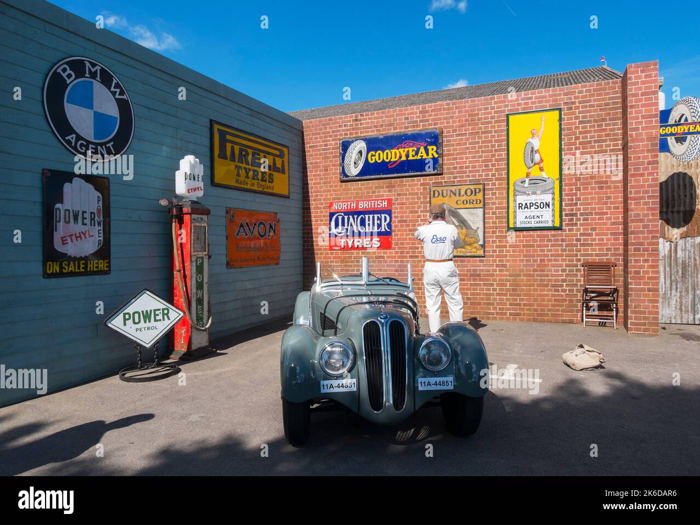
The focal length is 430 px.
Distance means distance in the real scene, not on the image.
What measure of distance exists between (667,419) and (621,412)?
37 centimetres

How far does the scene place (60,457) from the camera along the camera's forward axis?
3.52m

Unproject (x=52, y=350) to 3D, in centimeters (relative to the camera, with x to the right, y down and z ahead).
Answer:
(-358, 106, 521)

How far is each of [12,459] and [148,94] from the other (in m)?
5.22

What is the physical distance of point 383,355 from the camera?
3447mm

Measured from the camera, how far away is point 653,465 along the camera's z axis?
10.8 ft

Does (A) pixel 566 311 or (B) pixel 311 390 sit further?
(A) pixel 566 311

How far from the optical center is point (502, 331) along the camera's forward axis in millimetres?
8291

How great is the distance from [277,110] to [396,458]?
28.0 feet

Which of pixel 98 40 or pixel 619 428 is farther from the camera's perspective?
pixel 98 40

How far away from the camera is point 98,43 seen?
5800 millimetres

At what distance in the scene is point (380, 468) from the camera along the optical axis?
3.29 metres

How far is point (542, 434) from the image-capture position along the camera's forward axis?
388 centimetres

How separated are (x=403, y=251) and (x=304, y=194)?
9.83 ft

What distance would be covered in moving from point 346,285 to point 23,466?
322 cm

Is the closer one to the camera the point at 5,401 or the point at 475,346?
the point at 475,346

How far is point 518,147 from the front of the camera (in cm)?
927

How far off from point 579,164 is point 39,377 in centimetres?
970

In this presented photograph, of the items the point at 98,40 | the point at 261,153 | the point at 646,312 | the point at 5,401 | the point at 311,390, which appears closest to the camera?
the point at 311,390

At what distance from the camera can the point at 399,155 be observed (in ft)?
33.6

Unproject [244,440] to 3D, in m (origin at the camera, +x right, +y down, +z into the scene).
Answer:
(-0.93, 1.56, 3.81)

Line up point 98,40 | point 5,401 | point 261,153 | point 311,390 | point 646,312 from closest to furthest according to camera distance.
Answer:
point 311,390
point 5,401
point 98,40
point 646,312
point 261,153

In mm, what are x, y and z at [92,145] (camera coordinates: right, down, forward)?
(-3412, -1547, 5734)
